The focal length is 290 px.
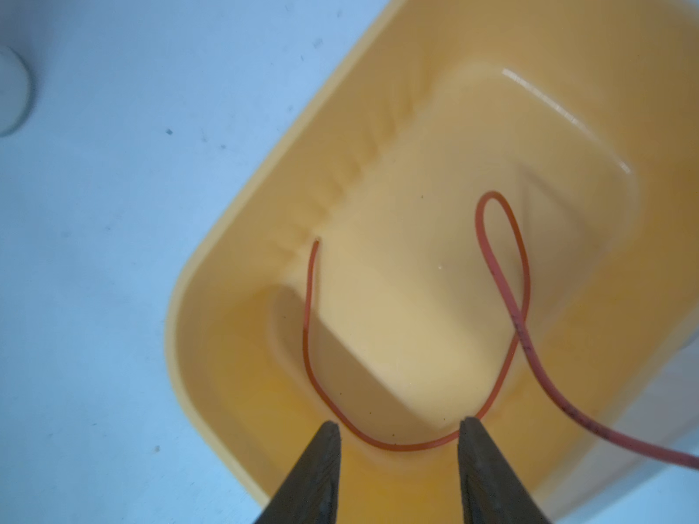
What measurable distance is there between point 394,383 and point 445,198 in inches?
4.37

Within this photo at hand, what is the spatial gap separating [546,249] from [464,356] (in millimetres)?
76

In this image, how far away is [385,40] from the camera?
13.4cm

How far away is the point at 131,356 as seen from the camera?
22.3cm

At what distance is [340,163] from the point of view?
0.167 m

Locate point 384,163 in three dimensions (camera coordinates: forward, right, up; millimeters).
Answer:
(185, 24, 58)

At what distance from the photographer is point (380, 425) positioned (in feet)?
0.567

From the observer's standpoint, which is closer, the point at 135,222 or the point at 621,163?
the point at 621,163

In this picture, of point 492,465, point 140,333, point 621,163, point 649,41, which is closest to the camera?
point 492,465

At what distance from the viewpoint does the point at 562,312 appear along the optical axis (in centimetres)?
15.2

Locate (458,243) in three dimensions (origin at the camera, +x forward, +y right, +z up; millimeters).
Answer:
(172, 68, 10)

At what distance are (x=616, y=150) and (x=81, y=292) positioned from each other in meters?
0.364

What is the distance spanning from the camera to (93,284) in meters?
0.237

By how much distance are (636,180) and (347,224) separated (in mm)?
167

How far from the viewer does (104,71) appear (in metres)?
0.259

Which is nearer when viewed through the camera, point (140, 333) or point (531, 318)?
point (531, 318)

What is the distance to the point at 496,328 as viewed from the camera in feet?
0.530
